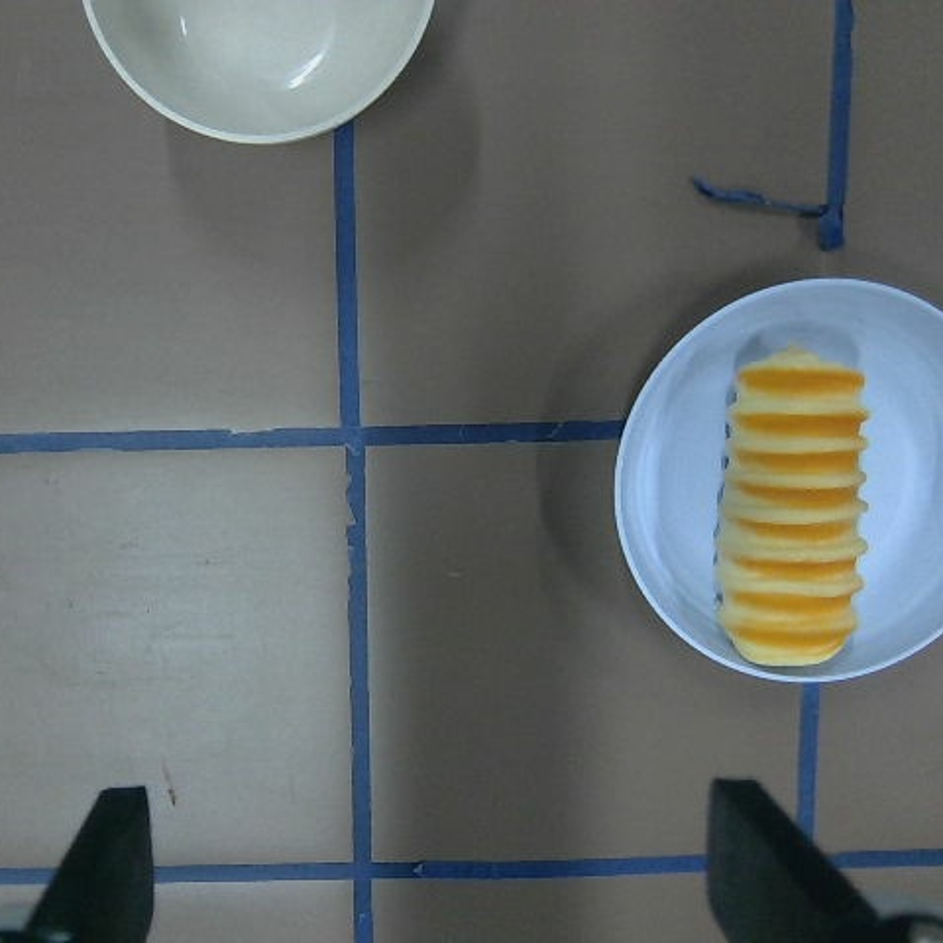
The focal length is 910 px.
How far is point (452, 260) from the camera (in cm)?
45.7
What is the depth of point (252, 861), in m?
0.500
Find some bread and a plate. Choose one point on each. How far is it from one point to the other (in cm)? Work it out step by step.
Bread: at (790, 545), depth ~ 42.8 cm
Plate: at (912, 354), depth ~ 45.3 cm
Offset in the image plane ~ 11.8 cm
Depth offset = 45.3 - 42.8 = 2.5 cm
Total distance = sqrt(offset in the image plane**2 + depth offset**2) = sqrt(11.8**2 + 2.5**2) = 12.1 cm
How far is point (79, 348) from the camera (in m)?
0.465
